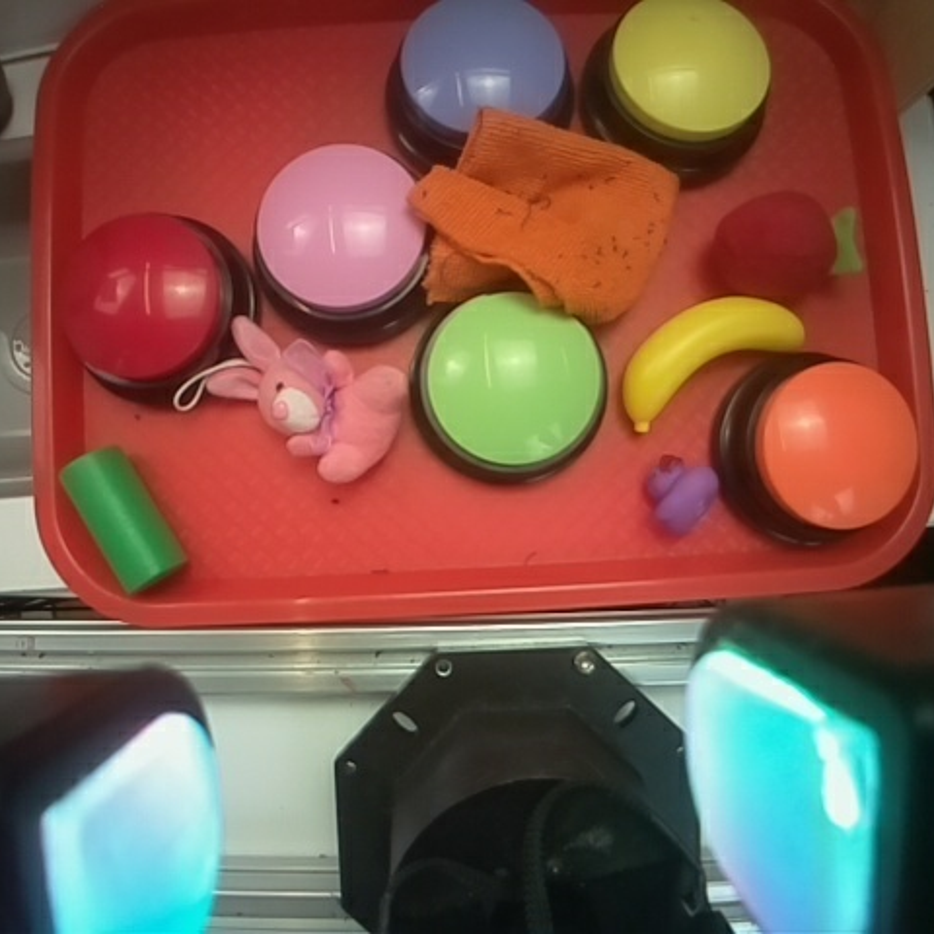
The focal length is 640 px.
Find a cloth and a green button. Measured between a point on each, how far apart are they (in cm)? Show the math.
Cloth: pixel (551, 209), depth: about 27.9 cm
Green button: pixel (514, 382), depth: about 26.4 cm
Difference in the image plane: about 8.0 cm
Depth difference = 27.9 - 26.4 = 1.5 cm
Distance = sqrt(difference in the image plane^2 + depth difference^2) = sqrt(8.0^2 + 1.5^2) = 8.1 cm
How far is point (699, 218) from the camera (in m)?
0.294
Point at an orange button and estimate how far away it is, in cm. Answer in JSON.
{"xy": [833, 442], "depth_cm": 25.9}
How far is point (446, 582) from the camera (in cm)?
28.1
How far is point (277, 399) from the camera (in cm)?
27.0
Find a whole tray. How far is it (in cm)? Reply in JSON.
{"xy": [240, 563], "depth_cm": 28.6}
